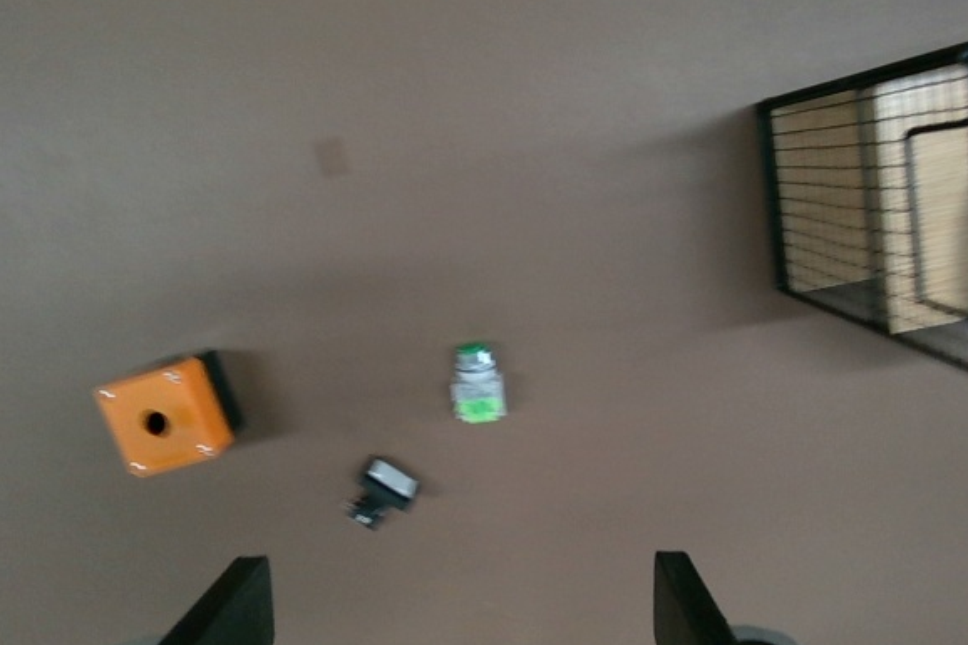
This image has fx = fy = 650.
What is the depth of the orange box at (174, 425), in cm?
52.0
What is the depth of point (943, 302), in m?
0.38
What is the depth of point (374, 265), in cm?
54.5
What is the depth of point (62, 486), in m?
0.59
